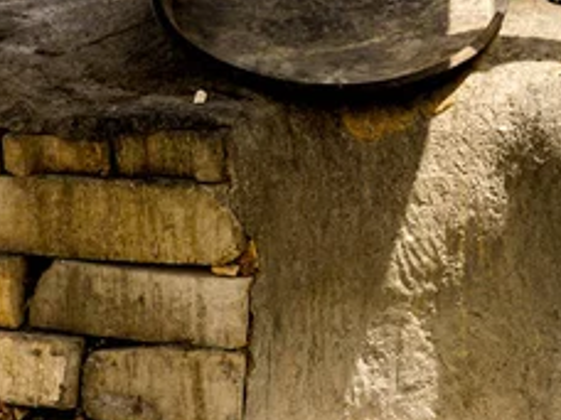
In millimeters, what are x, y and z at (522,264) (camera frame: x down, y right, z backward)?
(140, 629, -4597)

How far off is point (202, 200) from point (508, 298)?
0.91 meters

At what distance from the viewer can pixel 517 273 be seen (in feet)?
15.1

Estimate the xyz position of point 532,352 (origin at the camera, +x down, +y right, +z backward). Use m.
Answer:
(0.37, 0.66, -4.64)

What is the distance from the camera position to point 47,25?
497cm

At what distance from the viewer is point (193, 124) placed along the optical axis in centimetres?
426

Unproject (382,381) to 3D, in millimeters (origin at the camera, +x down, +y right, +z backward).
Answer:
(461, 273, -4757)

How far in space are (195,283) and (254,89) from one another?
1.77ft

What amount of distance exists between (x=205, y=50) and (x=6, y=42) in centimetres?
62

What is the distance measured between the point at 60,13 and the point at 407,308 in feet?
4.29

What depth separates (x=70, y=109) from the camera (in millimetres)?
4378

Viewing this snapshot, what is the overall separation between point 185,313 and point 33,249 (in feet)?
1.36

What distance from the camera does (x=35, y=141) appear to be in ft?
14.2

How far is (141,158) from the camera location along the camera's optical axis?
4.28 m

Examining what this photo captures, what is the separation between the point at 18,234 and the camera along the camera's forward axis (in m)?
4.39

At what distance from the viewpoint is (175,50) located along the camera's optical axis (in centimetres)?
470

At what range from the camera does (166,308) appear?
4.33m

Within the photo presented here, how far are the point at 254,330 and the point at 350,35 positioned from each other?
36.3 inches
